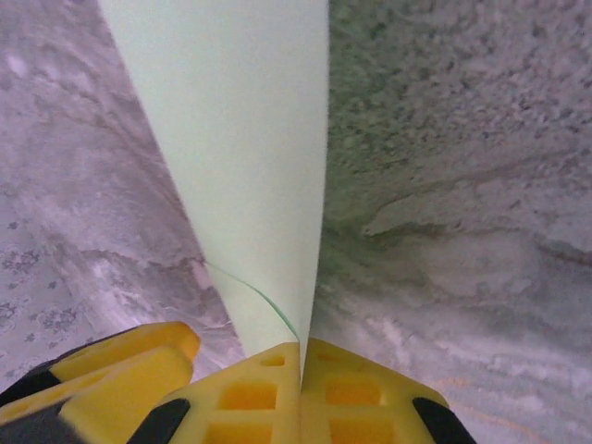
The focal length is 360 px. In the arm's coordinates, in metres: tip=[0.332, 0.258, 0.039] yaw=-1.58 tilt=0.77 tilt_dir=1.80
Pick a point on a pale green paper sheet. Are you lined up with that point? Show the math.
Pale green paper sheet: at (228, 74)
Where the gripper would land if lowered straight down: (358, 303)
Offset right in the image ≈ -0.046 m
Offset up in the image ≈ 0.061 m
Image right, in the arm's axes = (cos(yaw), sin(yaw)) = (cos(-1.58), sin(-1.58)) = (-0.009, -1.000)
Image up, in the arm's axes = (-sin(yaw), cos(yaw)) = (1.000, -0.009)
Move = offset right × image right + offset up × image up = -0.046 × (-0.009, -1.000) + 0.061 × (1.000, -0.009) = (0.061, 0.045) m
New position = tip + move = (0.332, 0.258) + (0.061, 0.045) = (0.393, 0.303) m
Distance to move = √(0.061² + 0.045²) = 0.076 m
Lined up (within 0.02 m)? 0.076 ≥ 0.02, so no
